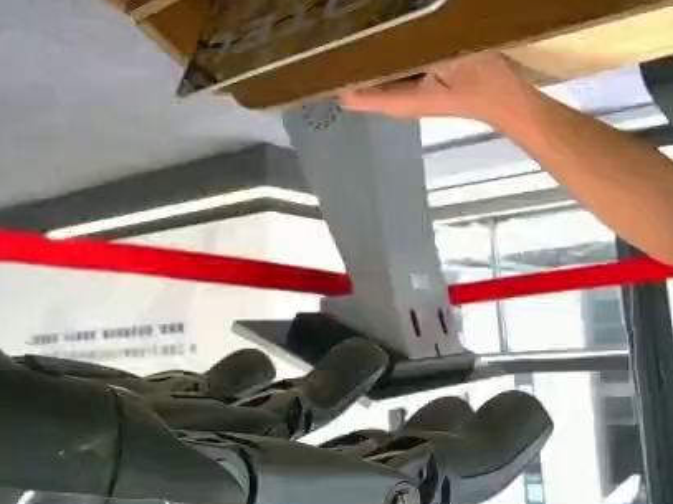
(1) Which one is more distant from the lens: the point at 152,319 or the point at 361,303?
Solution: The point at 152,319.
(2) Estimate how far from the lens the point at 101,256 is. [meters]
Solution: Looks like 0.933 metres.
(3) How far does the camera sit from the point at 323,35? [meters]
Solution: Around 0.113 metres.
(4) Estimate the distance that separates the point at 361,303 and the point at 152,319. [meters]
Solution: It's about 2.327 metres.
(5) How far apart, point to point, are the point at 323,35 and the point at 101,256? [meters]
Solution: Around 0.875 metres, point to point.
